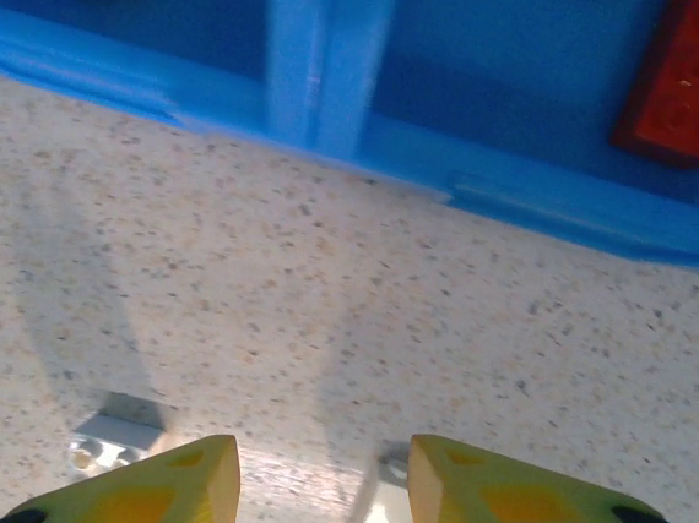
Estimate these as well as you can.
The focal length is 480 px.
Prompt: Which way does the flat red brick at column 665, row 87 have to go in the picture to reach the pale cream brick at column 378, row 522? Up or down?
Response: down

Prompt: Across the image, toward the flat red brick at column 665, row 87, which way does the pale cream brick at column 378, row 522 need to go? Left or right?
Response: right

